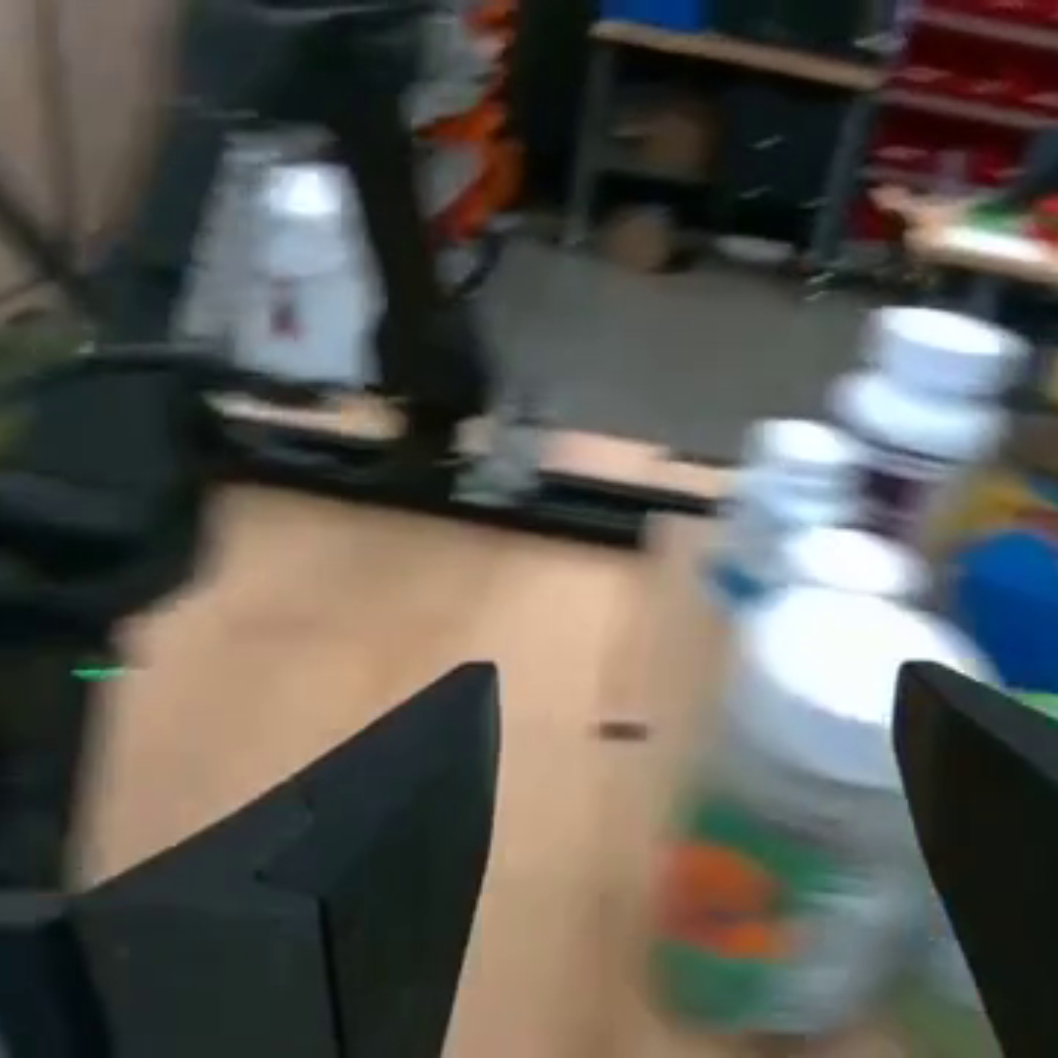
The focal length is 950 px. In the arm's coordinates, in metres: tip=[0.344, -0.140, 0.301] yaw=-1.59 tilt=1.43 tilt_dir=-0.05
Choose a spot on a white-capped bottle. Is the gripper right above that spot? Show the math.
White-capped bottle: at (792, 794)
Going straight down, the gripper lands: below the image
Offset right in the image ≈ 0.046 m
Offset up in the image ≈ 0.069 m
Image right, in the arm's axes = (cos(yaw), sin(yaw)) = (cos(-1.59), sin(-1.59)) = (-0.019, -1.000)
Image up, in the arm's axes = (-sin(yaw), cos(yaw)) = (1.000, -0.019)
Move = offset right * image right + offset up * image up = 0.046 * (-0.019, -1.000) + 0.069 * (1.000, -0.019) = (0.068, -0.047) m
Goal = tip + move = (0.344, -0.140) + (0.068, -0.047) = (0.412, -0.187) m
Length of the move = sqrt(0.068^2 + (-0.047)^2) = 0.083 m
Lined up (within 0.02 m)? 0.083 >= 0.02, so no
